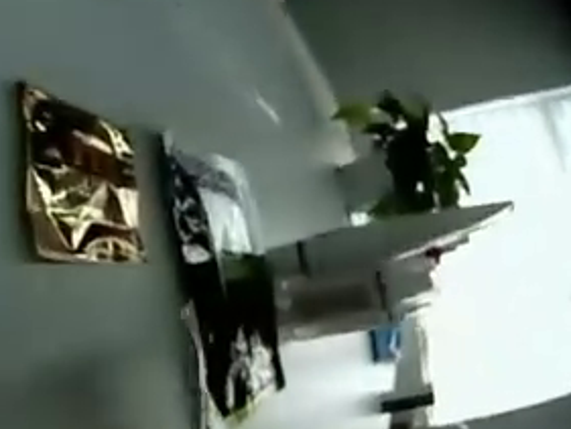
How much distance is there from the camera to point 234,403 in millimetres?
205

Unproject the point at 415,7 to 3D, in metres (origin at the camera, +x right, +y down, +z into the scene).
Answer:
(0.917, -1.371, 2.552)

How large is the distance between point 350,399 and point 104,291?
0.48 m

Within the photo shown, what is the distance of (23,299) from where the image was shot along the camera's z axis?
10.1cm

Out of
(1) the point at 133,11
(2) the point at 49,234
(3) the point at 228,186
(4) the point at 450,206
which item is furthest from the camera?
(4) the point at 450,206

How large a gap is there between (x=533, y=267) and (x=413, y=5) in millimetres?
1782

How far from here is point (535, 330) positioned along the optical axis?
221.6cm

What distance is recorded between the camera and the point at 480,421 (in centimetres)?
220.5

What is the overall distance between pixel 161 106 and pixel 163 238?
76mm

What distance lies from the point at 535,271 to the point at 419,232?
2483 mm

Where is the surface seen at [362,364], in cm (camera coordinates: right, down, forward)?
(14.1, 25.3, 70.8)

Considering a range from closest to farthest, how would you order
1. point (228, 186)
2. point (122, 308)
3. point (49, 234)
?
point (49, 234) → point (122, 308) → point (228, 186)

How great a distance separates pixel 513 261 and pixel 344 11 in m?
1.87

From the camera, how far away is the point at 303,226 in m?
0.47

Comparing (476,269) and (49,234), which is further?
(476,269)

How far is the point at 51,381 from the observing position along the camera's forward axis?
4.02 inches

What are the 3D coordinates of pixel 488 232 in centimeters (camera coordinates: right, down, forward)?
(121.9, 7.7, 236.7)

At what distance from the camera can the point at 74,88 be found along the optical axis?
0.484ft

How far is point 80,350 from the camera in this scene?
117 mm

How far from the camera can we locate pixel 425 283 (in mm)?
269

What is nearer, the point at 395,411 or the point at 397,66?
the point at 395,411

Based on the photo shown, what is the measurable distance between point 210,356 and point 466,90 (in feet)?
8.81

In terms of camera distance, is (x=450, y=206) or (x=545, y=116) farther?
(x=545, y=116)
